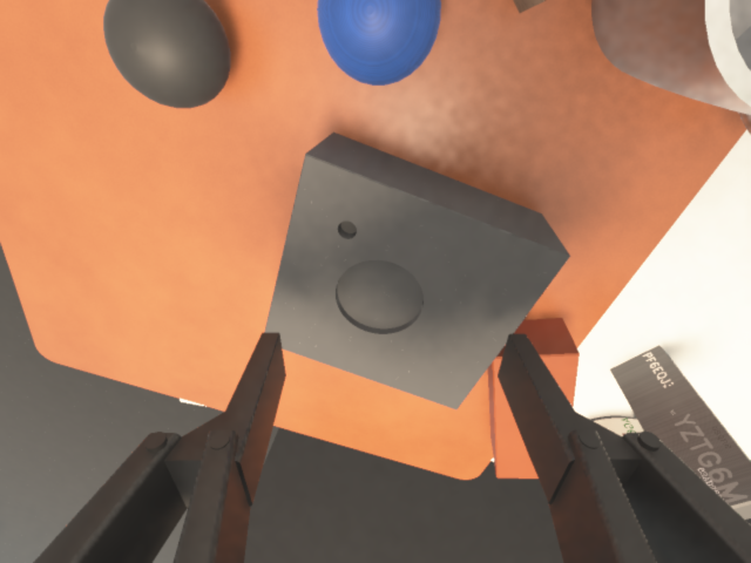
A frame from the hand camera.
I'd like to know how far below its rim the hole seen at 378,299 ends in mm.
4 millimetres
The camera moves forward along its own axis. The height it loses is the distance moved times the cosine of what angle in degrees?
32°
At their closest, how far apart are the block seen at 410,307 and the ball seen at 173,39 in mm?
45 millimetres
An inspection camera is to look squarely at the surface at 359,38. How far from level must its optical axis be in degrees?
67°
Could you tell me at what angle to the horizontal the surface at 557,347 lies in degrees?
90°
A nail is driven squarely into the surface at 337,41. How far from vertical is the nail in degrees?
43°
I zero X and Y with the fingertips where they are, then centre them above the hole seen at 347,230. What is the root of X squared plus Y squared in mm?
40 millimetres
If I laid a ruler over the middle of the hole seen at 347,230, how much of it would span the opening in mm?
8 millimetres
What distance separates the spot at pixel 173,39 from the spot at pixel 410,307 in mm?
134 millimetres
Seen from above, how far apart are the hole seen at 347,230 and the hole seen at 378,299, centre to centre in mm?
35 millimetres
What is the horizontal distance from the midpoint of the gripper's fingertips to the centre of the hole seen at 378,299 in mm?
10 millimetres
